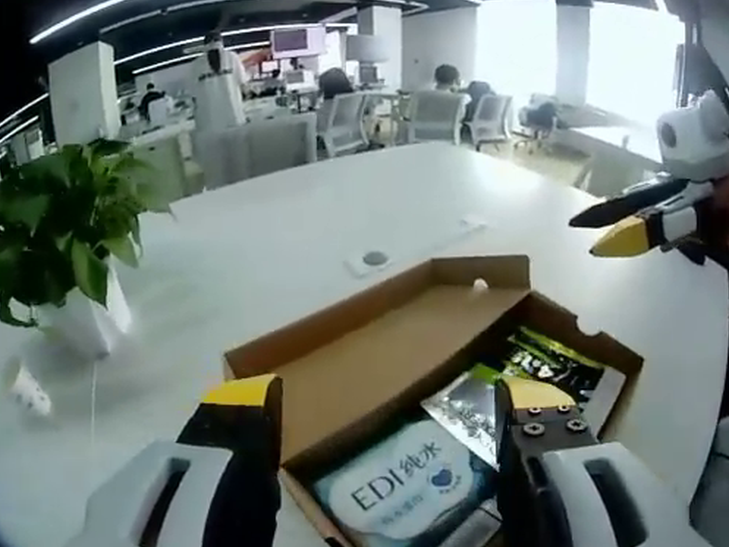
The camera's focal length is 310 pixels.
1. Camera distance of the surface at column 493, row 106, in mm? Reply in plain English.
The range from the camera to the surface at column 493, row 106 is 2540 millimetres.
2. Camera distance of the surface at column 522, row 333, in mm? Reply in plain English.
The range from the camera to the surface at column 522, row 333 is 295 millimetres.
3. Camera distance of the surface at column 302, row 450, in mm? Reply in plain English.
The range from the camera to the surface at column 302, row 450 is 182 millimetres.
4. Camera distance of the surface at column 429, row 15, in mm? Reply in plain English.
The range from the camera to the surface at column 429, row 15 is 4623 millimetres.
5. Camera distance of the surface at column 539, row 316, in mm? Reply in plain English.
The range from the camera to the surface at column 539, row 316 is 290 millimetres.
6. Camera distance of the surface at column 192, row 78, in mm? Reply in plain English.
The range from the camera to the surface at column 192, row 78 is 1879 millimetres.
